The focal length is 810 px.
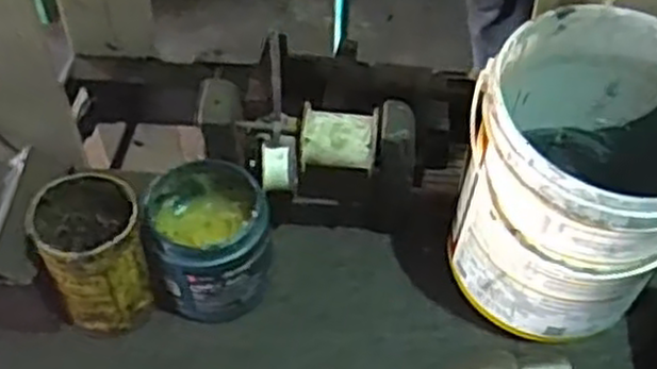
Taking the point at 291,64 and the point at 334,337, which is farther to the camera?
the point at 291,64

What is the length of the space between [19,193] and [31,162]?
0.037 m

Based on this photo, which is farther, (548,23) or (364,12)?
(364,12)

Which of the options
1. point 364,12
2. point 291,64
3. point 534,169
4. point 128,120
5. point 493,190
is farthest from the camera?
point 364,12

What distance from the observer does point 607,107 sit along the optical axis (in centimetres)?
65.2

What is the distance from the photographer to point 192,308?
0.631m

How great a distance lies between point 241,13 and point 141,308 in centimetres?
187.0

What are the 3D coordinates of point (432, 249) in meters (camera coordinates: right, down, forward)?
(0.090, 0.056, 0.697)

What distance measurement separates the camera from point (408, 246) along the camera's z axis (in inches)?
27.41

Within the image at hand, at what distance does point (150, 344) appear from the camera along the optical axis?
0.642m

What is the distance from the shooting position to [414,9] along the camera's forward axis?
2380 millimetres

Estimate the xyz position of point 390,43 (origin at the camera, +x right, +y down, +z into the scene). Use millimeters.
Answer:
(178, -408, 2339)

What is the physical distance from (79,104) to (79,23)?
139 millimetres

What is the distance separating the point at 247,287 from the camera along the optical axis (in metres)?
0.637

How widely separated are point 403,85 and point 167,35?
1507 millimetres

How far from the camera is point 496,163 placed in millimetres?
547

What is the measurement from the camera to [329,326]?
2.119 ft

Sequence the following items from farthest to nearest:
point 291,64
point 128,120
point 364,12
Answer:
point 364,12 > point 128,120 > point 291,64

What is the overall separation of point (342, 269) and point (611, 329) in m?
0.226

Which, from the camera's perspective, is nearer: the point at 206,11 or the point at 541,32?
the point at 541,32

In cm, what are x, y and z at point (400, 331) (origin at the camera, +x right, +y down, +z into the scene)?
(5.8, 11.7, 64.3)

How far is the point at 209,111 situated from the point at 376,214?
179 mm

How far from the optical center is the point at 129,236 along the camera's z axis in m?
0.581
